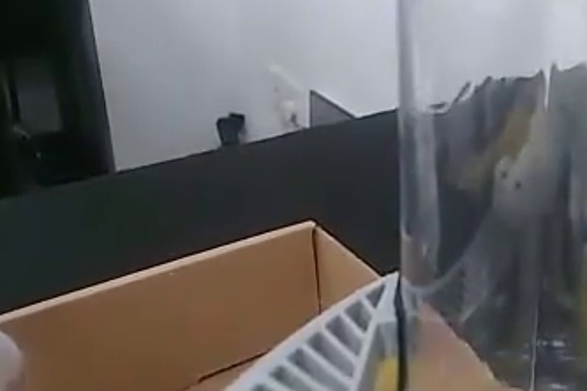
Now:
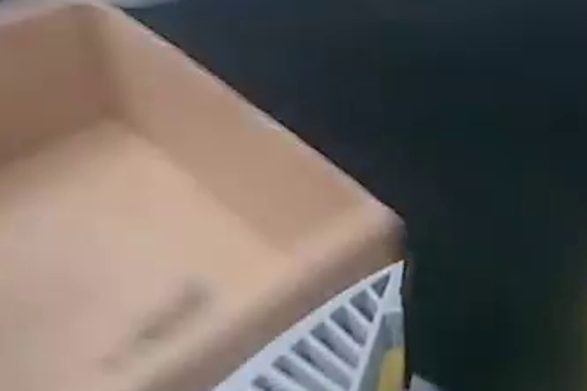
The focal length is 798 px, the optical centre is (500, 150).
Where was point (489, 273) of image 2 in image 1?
out of view
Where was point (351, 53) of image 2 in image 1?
hidden
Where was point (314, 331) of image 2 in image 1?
on the gripper
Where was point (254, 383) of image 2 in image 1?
on the gripper
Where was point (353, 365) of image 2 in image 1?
on the gripper
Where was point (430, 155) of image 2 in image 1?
out of view
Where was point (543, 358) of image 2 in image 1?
out of view
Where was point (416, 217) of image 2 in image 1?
out of view
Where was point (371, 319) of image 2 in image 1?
on the gripper
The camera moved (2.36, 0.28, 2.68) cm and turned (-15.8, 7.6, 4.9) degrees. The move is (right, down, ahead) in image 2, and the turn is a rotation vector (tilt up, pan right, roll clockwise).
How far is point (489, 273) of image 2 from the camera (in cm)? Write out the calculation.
In image 1: out of view, so can't triangulate
Depth ≈ 25.8 cm
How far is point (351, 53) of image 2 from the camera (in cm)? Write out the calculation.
In image 1: hidden, so can't triangulate
Depth ≈ 35.3 cm
